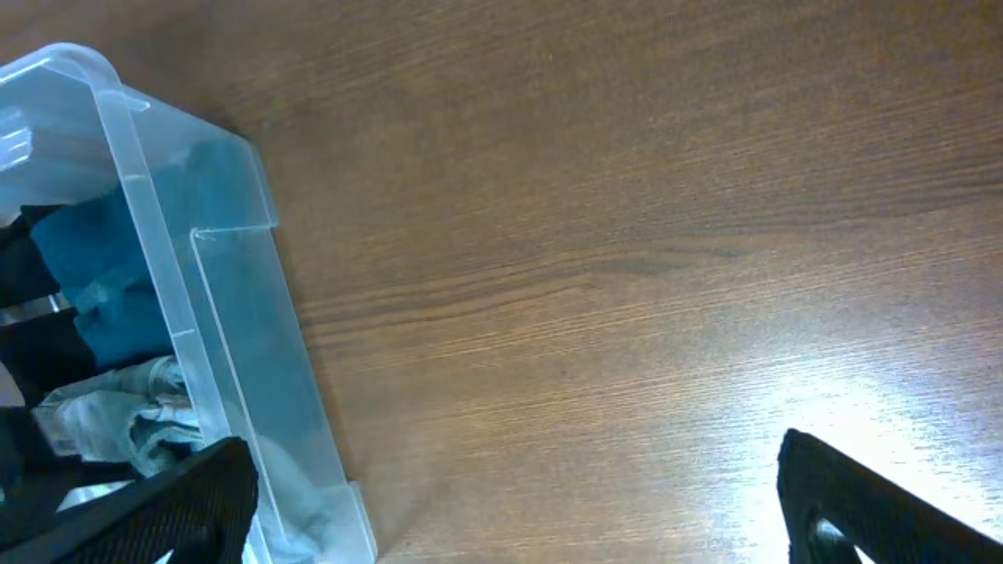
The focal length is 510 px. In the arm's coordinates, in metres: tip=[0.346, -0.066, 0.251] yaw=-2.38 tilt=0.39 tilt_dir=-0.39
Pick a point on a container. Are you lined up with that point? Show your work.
Container: pixel (91, 154)
Where the gripper would land: (563, 304)
Error right in the picture: about -0.307 m
Error up in the picture: about 0.101 m
Picture right, in the arm's axes = (cos(yaw), sin(yaw)) = (cos(-2.38), sin(-2.38)) = (-0.724, -0.690)
Picture up, in the arm's axes = (-sin(yaw), cos(yaw)) = (0.690, -0.724)
Move = error right * picture right + error up * picture up = -0.307 * (-0.724, -0.690) + 0.101 * (0.690, -0.724) = (0.292, 0.139) m
New position = tip + move = (0.346, -0.066) + (0.292, 0.139) = (0.638, 0.073) m
Distance to move = sqrt(0.292^2 + 0.139^2) = 0.323 m
Lined up (within 0.02 m)? 0.323 >= 0.02, so no
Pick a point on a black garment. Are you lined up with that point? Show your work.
Black garment: pixel (47, 357)
Where the gripper would land: (563, 304)
Error right in the picture: about -0.372 m
Error up in the picture: about -0.041 m
Picture right, in the arm's axes = (cos(yaw), sin(yaw)) = (cos(-2.38), sin(-2.38)) = (-0.724, -0.690)
Picture up, in the arm's axes = (-sin(yaw), cos(yaw)) = (0.690, -0.724)
Move = error right * picture right + error up * picture up = -0.372 * (-0.724, -0.690) + (-0.041) * (0.690, -0.724) = (0.241, 0.286) m
New position = tip + move = (0.346, -0.066) + (0.241, 0.286) = (0.587, 0.220) m
Distance to move = sqrt(0.241^2 + 0.286^2) = 0.374 m
Lined up (within 0.02 m)? 0.374 >= 0.02, so no
